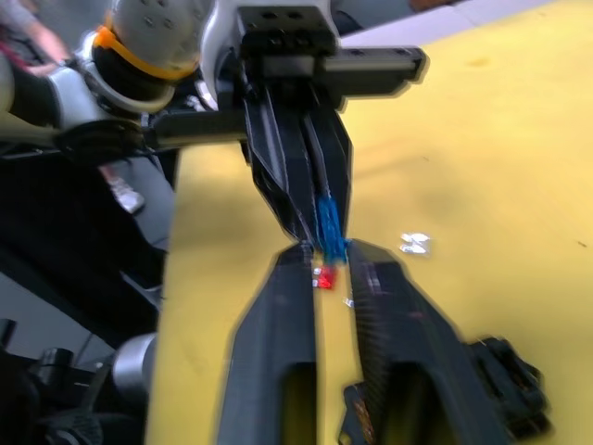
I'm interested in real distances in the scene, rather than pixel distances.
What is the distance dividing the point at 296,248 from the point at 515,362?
5.99 inches

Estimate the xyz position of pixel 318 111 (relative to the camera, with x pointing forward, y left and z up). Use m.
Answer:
(0.140, -0.008, 0.042)

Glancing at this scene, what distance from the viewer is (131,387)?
1.160ft

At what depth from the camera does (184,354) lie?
25.5cm

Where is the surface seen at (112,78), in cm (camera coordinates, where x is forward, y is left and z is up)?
(25.6, 13.3, 10.2)

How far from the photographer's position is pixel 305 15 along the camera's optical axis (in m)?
0.140

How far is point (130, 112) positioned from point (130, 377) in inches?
10.05

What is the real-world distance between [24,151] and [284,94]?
0.265 m

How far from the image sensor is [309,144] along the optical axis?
5.05 inches

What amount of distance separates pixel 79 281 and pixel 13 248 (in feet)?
0.532

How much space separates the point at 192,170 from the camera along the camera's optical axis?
1.319 ft

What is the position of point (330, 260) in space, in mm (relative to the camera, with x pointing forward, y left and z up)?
(101, -9, -11)

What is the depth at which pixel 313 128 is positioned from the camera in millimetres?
132

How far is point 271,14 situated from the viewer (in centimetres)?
13.7

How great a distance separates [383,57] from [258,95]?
57 millimetres

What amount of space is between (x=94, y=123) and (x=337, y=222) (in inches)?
10.22

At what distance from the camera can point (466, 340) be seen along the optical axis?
0.696ft

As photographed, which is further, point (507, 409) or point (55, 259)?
point (55, 259)

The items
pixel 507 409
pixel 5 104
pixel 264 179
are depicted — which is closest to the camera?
pixel 264 179

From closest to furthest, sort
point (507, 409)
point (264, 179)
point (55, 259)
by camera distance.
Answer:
point (264, 179) → point (507, 409) → point (55, 259)

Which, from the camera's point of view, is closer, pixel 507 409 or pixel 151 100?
pixel 507 409

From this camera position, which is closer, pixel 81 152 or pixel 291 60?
pixel 291 60

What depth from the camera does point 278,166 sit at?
117 millimetres
